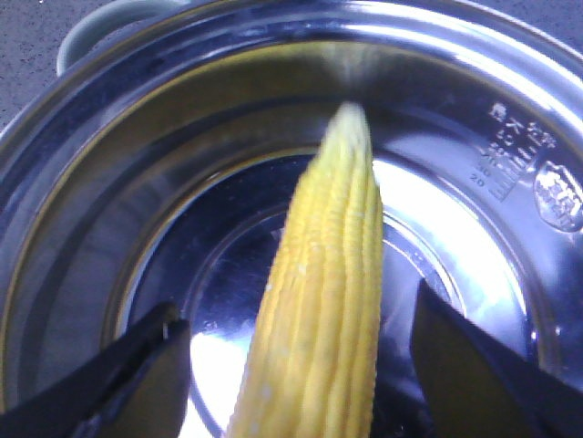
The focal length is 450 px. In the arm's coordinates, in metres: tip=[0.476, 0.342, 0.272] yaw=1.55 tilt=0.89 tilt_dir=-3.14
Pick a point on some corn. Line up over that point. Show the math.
Corn: pixel (308, 376)
Where the gripper would land: (301, 345)
Offset right in the image ≈ 0.001 m
Offset up in the image ≈ -0.008 m
Image right, in the arm's axes = (cos(yaw), sin(yaw)) = (cos(1.55), sin(1.55)) = (0.021, 1.000)
Image up, in the arm's axes = (-sin(yaw), cos(yaw)) = (-1.000, 0.021)
Move = offset right × image right + offset up × image up = 0.001 × (0.021, 1.000) + (-0.008) × (-1.000, 0.021) = (0.008, 0.001) m
Goal = tip + move = (0.476, 0.342) + (0.008, 0.001) = (0.484, 0.343) m
Distance to move = √(0.008² + 0.001²) = 0.008 m
Lined up to begin with (within 0.02 m)? 0.008 < 0.02, so yes
